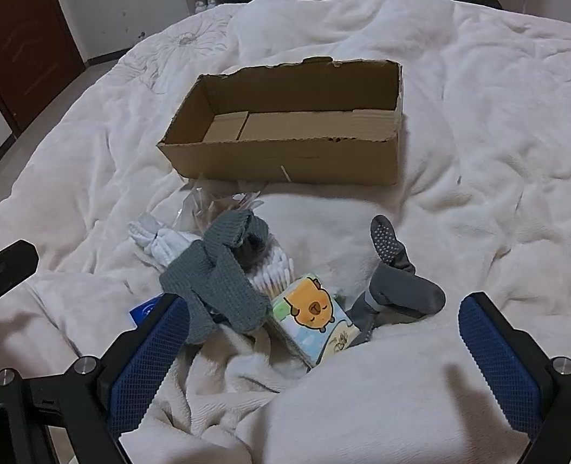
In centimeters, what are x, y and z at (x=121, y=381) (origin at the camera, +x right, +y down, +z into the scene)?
(-4.1, 3.7, 6.8)

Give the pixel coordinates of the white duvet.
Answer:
(546, 148)

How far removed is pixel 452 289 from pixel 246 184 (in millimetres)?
244

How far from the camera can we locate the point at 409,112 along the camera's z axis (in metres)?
0.357

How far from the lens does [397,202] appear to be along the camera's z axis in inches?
12.75

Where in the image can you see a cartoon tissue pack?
(316, 315)

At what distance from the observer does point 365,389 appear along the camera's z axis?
0.530 ft

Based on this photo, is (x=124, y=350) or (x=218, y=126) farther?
(x=218, y=126)

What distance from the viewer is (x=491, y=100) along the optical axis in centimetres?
42.4

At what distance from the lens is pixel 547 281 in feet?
0.826

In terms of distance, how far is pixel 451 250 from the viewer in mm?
305

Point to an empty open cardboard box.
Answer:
(291,131)

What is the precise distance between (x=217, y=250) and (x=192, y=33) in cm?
74.7

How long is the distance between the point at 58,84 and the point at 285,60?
3103mm

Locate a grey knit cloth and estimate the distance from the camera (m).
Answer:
(215, 272), 0.245 m

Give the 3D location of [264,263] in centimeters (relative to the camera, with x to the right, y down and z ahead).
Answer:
(-1.7, 2.6, 26.7)

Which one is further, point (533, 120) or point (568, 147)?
point (533, 120)

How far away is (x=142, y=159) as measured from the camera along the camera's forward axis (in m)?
0.471

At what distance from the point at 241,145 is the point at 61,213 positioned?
338 mm

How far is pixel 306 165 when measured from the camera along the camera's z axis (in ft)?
1.017

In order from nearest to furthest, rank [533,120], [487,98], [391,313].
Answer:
[391,313] < [533,120] < [487,98]
